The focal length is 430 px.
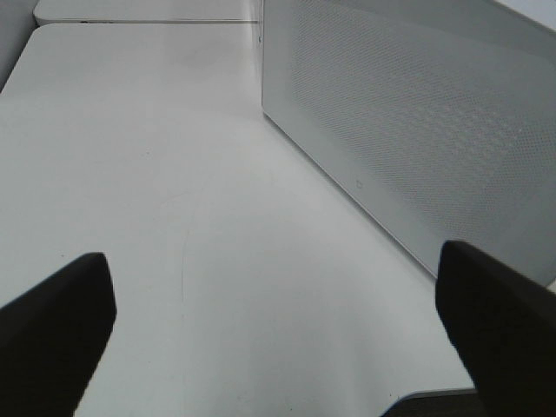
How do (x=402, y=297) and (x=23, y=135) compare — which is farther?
(x=23, y=135)

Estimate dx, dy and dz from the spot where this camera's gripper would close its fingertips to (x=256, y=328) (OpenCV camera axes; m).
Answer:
(-0.017, 0.089, 0.251)

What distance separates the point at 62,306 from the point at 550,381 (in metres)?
0.098

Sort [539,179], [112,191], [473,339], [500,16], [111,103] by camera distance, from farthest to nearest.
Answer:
1. [111,103]
2. [112,191]
3. [539,179]
4. [500,16]
5. [473,339]

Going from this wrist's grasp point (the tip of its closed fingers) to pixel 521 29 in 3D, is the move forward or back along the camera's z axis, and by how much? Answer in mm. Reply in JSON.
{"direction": "forward", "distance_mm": 116}

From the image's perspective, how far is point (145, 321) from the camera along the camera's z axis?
0.373 metres

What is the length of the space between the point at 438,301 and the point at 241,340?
0.270 m

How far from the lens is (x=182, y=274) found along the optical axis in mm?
403

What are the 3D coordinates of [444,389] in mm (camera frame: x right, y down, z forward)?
(134, 160, 346)

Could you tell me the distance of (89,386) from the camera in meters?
0.338

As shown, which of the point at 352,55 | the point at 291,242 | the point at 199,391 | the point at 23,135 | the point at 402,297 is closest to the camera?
the point at 199,391

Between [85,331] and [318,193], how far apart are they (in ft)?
1.251

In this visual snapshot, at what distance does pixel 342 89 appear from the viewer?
0.391m

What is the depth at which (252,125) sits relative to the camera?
0.541 metres

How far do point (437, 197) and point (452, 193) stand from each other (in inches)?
0.69

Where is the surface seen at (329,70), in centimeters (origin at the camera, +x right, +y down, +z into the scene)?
(4.9, -10.9, 39.6)

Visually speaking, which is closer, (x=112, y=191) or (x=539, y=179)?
(x=539, y=179)

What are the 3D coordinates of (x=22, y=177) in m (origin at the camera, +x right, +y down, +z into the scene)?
(-0.278, -0.013, 0.474)

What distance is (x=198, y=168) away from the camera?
1.613 ft

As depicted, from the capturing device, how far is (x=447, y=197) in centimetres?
34.0

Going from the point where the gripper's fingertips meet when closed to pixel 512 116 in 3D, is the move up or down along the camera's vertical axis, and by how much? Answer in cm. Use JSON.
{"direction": "up", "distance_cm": 7.6}

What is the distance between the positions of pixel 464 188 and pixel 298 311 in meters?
0.174

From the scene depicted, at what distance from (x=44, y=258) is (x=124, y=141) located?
6.57 inches

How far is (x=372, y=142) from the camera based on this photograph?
39.0 cm

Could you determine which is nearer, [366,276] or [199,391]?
[199,391]

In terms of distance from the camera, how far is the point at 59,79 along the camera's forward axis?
23.22 inches

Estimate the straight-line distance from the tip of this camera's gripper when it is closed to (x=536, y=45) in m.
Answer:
0.212
